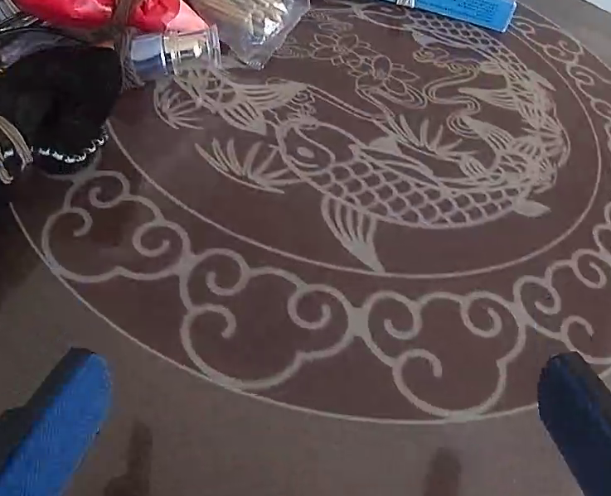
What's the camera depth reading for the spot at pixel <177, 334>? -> About 0.149m.
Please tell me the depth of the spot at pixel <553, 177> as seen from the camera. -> Depth: 0.203m.
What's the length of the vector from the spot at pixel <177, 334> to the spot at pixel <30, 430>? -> It comes to 0.072m.
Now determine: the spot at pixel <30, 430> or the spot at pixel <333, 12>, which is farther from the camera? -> The spot at pixel <333, 12>, I'd say.
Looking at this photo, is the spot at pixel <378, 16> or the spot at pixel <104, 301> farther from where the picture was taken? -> The spot at pixel <378, 16>, I'd say.
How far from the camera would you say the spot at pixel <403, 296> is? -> Roughly 0.163m from the viewpoint.
